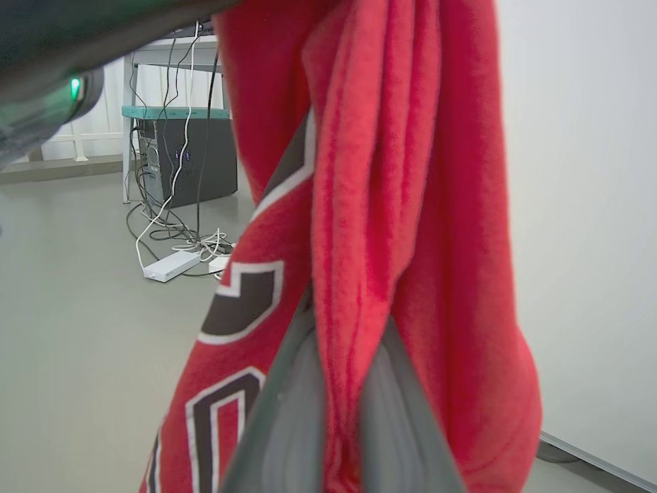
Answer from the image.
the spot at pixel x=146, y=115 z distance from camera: 62.3 inches
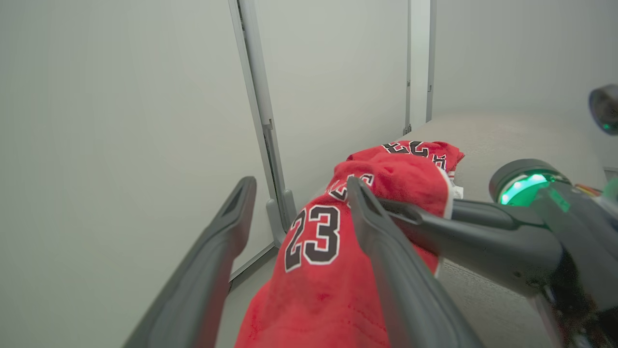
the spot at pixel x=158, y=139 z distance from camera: 20.8 inches
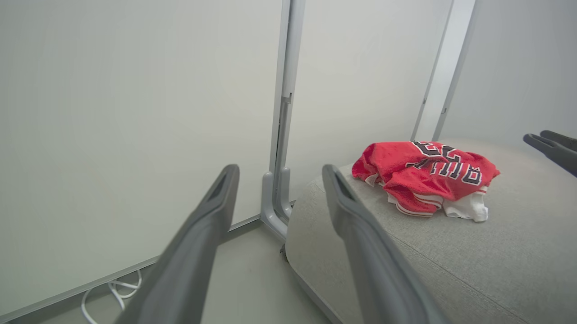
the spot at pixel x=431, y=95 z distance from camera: 47.0 inches
